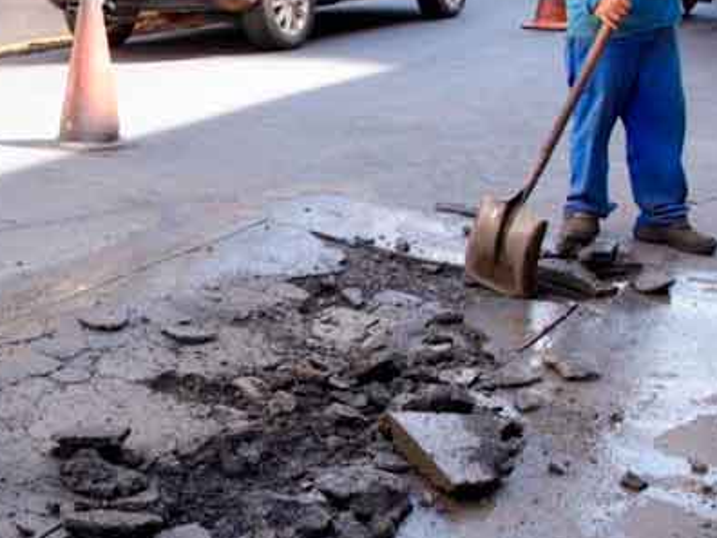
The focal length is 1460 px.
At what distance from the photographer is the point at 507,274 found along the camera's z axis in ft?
18.2

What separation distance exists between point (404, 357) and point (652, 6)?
6.66 feet

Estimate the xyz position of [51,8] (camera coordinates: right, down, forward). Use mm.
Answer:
(-2972, -2535, 13837)

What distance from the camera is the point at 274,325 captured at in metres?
5.12

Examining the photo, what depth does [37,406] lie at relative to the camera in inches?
171

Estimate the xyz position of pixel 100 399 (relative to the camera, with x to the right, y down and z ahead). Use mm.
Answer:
(-786, 399, 4397)

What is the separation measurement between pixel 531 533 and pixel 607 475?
44 centimetres

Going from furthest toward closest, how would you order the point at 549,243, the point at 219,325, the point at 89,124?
the point at 89,124 > the point at 549,243 > the point at 219,325

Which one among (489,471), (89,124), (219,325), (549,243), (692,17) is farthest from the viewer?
(692,17)

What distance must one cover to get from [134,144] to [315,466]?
4.33m

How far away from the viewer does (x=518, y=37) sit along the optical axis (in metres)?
12.4

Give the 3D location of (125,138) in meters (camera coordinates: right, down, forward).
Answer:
(-1.33, -0.74, 8.20)

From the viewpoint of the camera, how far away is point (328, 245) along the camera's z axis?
610cm

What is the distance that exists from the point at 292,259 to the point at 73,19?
6.83 m

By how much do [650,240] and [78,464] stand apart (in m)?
3.24

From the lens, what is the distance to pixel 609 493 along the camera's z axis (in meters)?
4.04

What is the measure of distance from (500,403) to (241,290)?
1.26 m

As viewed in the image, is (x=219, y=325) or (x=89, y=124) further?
(x=89, y=124)

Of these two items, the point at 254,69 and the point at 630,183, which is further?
the point at 254,69

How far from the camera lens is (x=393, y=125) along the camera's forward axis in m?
8.61

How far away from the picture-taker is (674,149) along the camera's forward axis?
6.19m

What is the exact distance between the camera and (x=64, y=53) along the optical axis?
39.4 feet

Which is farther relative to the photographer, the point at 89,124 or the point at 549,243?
the point at 89,124
